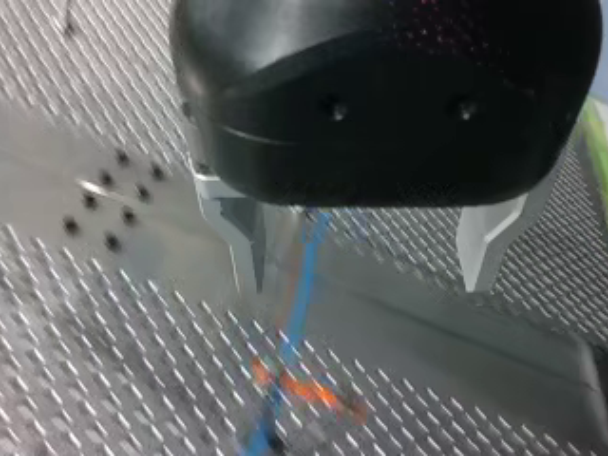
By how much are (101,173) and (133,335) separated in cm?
15.5

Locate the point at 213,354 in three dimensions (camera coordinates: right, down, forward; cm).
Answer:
(-6.2, 8.7, 39.5)

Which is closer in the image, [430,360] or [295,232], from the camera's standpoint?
[430,360]

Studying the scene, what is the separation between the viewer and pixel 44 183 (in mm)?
451

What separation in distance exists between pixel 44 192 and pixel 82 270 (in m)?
0.080

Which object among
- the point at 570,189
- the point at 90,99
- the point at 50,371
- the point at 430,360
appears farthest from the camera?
the point at 570,189

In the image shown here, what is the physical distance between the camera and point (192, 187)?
50.5 cm

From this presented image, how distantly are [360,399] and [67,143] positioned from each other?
1.038 feet

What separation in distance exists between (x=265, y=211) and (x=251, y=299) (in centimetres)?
10.2

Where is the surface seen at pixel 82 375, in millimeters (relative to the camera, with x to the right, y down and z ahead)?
(-134, 89, 353)

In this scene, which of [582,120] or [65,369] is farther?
[582,120]

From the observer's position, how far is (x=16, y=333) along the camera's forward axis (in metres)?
0.358

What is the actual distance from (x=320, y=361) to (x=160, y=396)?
0.119 meters

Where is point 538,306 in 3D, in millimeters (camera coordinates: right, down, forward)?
(227, 76, 551)

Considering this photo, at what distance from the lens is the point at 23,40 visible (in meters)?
0.565

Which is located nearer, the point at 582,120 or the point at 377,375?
the point at 377,375

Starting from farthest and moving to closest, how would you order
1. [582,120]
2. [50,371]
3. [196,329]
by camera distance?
1. [582,120]
2. [196,329]
3. [50,371]

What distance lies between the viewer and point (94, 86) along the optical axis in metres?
0.556

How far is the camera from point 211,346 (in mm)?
398

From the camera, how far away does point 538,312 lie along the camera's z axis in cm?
54.5

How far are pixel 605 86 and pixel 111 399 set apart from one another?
1.073 m

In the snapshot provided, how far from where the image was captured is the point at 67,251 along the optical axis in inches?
16.28

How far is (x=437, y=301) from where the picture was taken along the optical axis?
50.9cm
